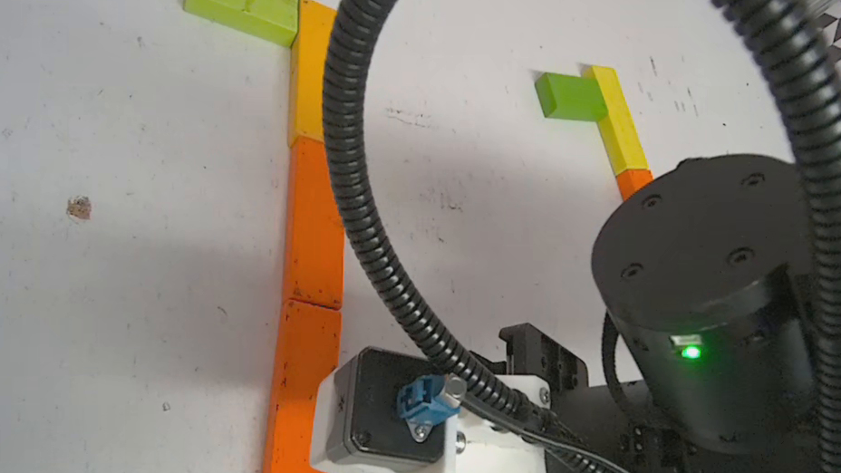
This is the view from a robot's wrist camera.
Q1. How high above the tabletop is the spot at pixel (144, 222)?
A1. 0.0 centimeters

